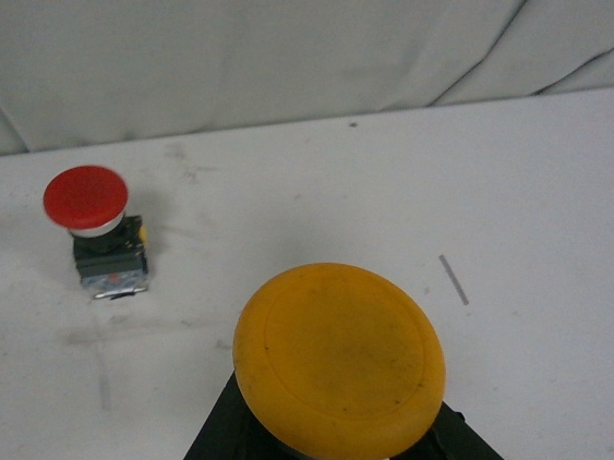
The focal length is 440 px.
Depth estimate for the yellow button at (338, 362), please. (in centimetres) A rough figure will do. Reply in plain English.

Looking through the camera, the yellow button at (338, 362) is about 7 cm away.

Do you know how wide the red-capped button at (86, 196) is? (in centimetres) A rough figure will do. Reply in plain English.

The estimated width of the red-capped button at (86, 196) is 4 cm.

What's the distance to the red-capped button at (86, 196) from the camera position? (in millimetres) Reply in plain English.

The red-capped button at (86, 196) has a depth from the camera of 205 mm.

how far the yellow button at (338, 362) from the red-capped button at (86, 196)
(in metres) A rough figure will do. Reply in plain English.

The distance of the yellow button at (338, 362) from the red-capped button at (86, 196) is about 0.17 m.

